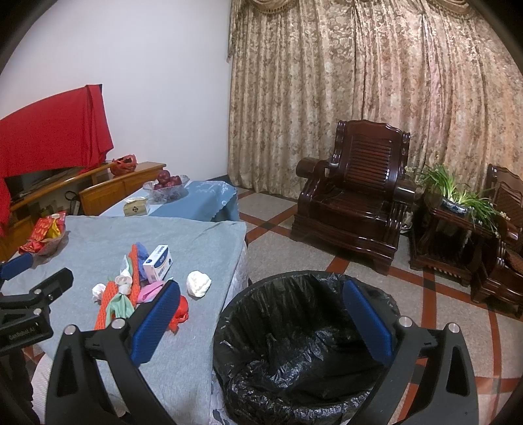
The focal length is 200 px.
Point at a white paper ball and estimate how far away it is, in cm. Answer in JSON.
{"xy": [198, 283], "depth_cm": 40.9}
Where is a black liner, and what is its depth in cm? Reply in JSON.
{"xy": [294, 343], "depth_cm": 41.6}
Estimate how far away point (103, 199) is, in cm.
119.8
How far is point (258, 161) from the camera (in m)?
2.500
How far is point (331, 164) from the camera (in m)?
1.711
